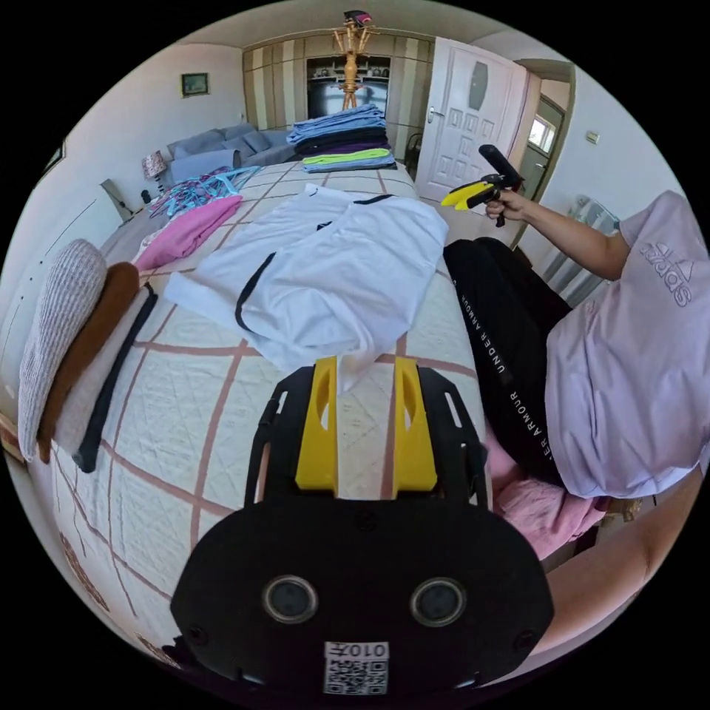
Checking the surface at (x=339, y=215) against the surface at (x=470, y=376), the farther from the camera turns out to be the surface at (x=339, y=215).
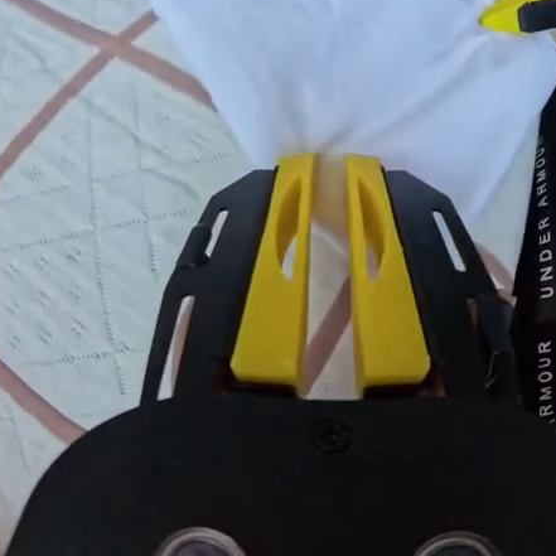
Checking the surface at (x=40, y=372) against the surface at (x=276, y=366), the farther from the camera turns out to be the surface at (x=40, y=372).
